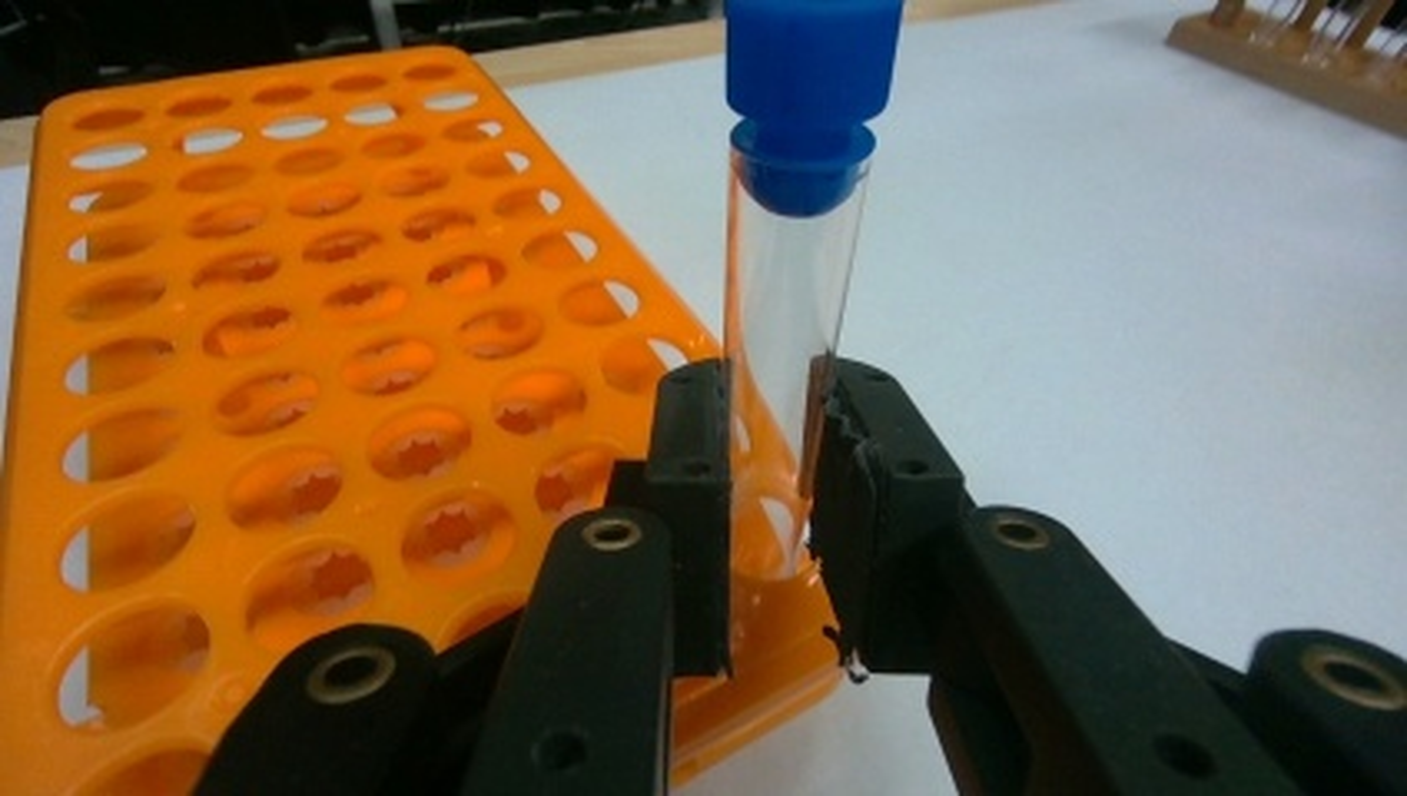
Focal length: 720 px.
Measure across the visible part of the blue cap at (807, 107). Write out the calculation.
Physical span ~ 1.2 cm
Edges: (735, 107), (881, 107)
Apparent span = 881 - 735 = 146 px
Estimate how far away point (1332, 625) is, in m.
0.169
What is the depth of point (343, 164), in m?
0.195
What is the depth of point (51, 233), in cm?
16.4
